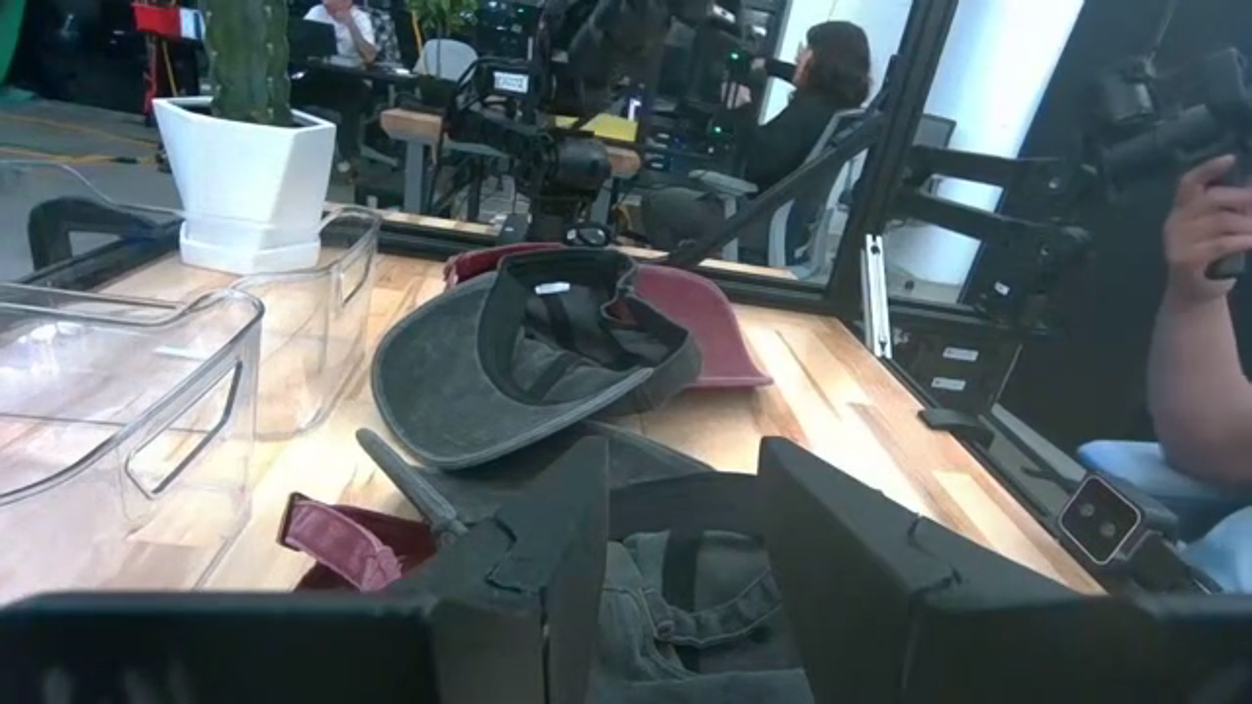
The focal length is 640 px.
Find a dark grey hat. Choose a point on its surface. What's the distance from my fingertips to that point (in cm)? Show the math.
Where the fingertips would meet: pixel (688, 468), depth ≈ 11.0 cm
Dark grey hat: pixel (536, 351), depth ≈ 48.5 cm
Forward = object depth − fingertip depth = 48.5 − 11.0 = 37.5 cm
Right of the fingertips ≈ -8.1 cm
Down from the fingertips ≈ -2.4 cm
Distance = √(forward² + right² + down²) = √(37.5² + (-8.1)² + (-2.4)²) = 38.4 cm
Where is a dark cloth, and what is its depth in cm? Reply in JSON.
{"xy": [323, 88], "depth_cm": 358.7}
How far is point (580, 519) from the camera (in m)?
0.076
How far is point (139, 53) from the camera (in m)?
3.847
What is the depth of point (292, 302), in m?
0.352
